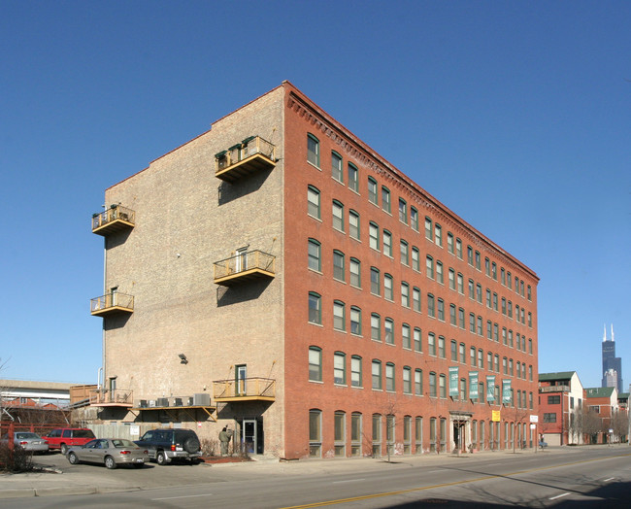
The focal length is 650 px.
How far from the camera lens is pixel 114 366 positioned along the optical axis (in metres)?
48.4

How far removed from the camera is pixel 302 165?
39.4 m

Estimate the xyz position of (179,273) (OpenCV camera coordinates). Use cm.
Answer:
(-925, 128, 4384)

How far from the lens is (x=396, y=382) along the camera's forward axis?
47125 mm

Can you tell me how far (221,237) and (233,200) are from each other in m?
2.44

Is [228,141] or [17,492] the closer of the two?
[17,492]

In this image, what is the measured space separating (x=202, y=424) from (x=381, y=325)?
46.9 feet

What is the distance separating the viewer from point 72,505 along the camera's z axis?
1627 cm

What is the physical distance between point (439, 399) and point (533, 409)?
1144 inches

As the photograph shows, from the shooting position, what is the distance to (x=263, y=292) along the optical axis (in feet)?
123

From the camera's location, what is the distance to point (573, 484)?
24.4 metres

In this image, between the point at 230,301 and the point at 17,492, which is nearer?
the point at 17,492

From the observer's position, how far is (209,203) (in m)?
42.6

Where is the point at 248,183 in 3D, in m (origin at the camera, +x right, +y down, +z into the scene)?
(-4.19, -4.43, 40.12)

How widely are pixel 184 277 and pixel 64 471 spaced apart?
18555 millimetres

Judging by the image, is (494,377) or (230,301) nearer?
(230,301)

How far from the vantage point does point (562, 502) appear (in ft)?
60.1

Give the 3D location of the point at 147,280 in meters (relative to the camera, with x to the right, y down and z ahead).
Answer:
(-12.13, 1.85, 46.59)

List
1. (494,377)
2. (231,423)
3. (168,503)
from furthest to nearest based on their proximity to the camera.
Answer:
(494,377)
(231,423)
(168,503)

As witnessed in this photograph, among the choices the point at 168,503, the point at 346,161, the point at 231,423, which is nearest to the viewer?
the point at 168,503

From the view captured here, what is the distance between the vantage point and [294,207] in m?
38.2

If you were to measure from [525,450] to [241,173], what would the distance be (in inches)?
1952

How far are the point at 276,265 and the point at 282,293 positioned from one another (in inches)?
70.3
